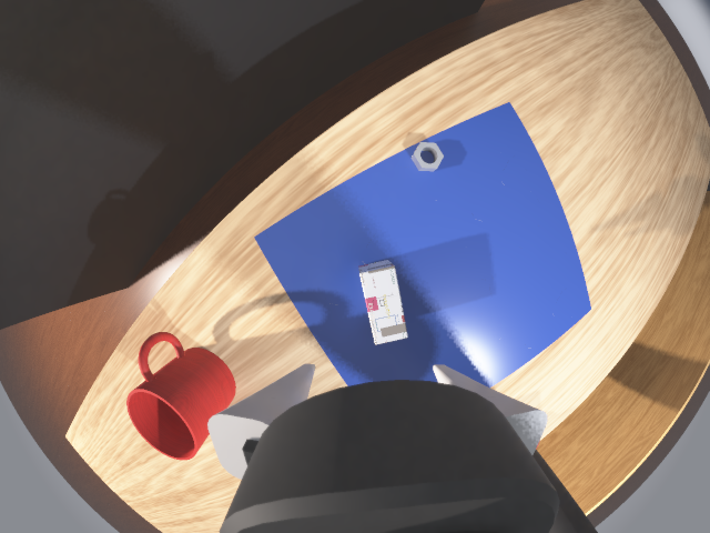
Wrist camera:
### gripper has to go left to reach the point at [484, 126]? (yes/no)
No.

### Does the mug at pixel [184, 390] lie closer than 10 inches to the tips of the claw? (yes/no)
Yes.

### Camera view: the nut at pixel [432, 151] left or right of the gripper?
To grasp the nut at pixel [432, 151], the jaws have to slide right.

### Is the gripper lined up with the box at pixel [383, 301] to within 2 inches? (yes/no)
Yes.

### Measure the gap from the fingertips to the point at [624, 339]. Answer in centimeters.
The gap from the gripper tips to the point at [624, 339] is around 44.7 centimeters.

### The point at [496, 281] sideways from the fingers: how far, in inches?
The arm's lateral step to align the jaws with the point at [496, 281] is 5.4 inches right.

